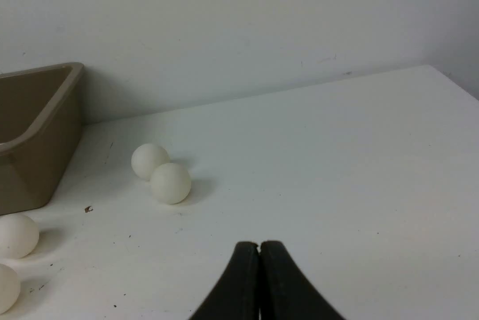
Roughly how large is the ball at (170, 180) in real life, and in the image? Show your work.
Actual span: about 4.0 cm
Endpoints: (170, 163), (170, 204)
Apparent span = 204 - 163 = 41 px
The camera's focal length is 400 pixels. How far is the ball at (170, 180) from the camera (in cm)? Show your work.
Distance = focal length * actual span / apparent span = 400 * 4.0 / 41 = 39.0 cm
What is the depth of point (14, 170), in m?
0.39
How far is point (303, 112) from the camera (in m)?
0.53
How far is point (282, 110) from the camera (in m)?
0.55
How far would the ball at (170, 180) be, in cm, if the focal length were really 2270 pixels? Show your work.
Distance = focal length * actual span / apparent span = 2270 * 4.0 / 41 = 221.5 cm
